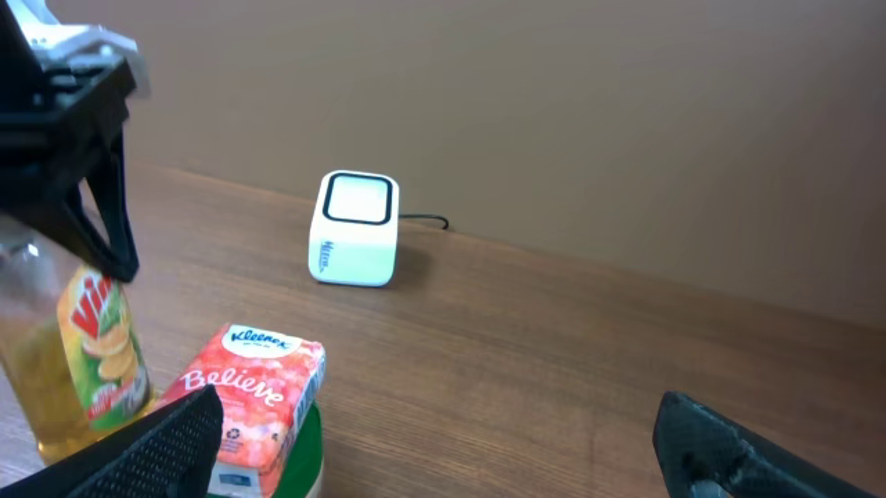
TCP approach offset of the yellow bottle at (72, 361): 8.9 cm.
left or right from the gripper to the yellow bottle at (72, 361): Left.
